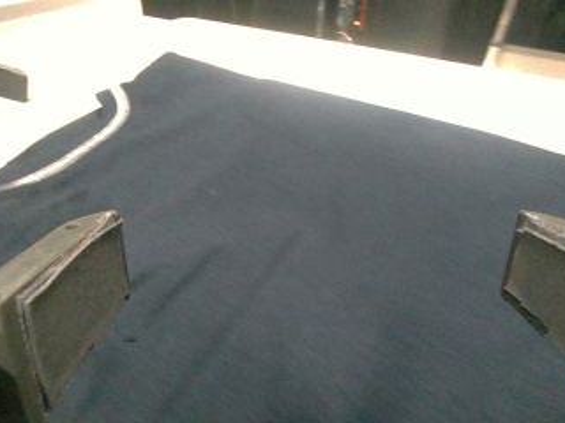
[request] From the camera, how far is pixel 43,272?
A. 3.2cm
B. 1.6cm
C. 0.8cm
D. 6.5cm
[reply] D. 6.5cm
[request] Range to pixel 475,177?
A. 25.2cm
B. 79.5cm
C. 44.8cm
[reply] A. 25.2cm
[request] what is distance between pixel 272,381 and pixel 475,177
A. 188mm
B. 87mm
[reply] A. 188mm
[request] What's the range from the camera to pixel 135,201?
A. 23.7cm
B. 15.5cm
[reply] A. 23.7cm
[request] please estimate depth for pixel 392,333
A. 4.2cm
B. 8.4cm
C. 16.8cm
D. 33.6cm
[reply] C. 16.8cm
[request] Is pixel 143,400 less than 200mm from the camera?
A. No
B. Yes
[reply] B. Yes
